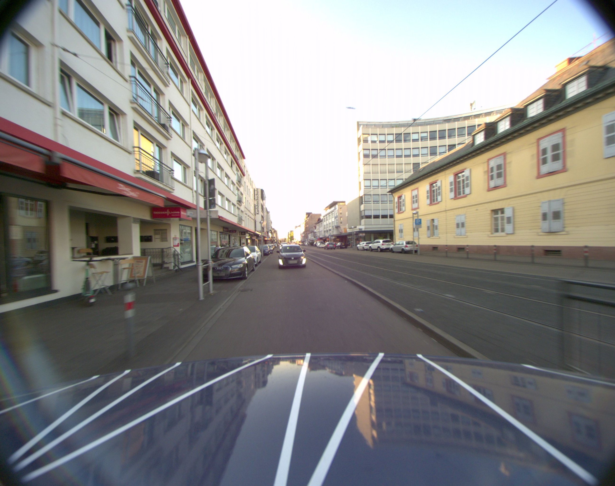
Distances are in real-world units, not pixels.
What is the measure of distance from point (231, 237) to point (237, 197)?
6.35 meters

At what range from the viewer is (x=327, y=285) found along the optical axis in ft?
26.9

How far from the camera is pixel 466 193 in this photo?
19.9 m

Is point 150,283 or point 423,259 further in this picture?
point 423,259

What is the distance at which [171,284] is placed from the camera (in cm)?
916

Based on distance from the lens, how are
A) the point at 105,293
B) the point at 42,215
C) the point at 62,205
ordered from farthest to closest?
the point at 105,293, the point at 62,205, the point at 42,215

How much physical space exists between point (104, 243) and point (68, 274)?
645 cm

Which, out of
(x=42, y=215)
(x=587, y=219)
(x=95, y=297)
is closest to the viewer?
(x=42, y=215)

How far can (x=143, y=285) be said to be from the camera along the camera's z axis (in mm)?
8176

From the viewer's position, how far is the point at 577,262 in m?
11.9

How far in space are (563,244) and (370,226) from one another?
32.9m

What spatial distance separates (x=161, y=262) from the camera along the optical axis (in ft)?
37.3

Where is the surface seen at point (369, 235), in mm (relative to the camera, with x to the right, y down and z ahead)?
(14876, -2385, 52670)

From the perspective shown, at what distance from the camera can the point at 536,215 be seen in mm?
14608

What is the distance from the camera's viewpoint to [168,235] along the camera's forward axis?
11508 millimetres

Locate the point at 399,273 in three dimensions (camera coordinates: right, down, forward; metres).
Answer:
(4.15, 1.30, 9.90)

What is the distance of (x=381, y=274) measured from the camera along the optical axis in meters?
9.74

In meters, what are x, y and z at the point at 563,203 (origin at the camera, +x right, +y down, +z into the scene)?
(15.53, -2.52, 13.14)

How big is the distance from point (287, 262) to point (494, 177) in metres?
18.2

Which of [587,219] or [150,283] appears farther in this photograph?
[587,219]

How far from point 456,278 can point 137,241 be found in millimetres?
12883

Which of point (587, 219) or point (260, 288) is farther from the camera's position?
point (587, 219)

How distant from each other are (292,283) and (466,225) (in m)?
19.5
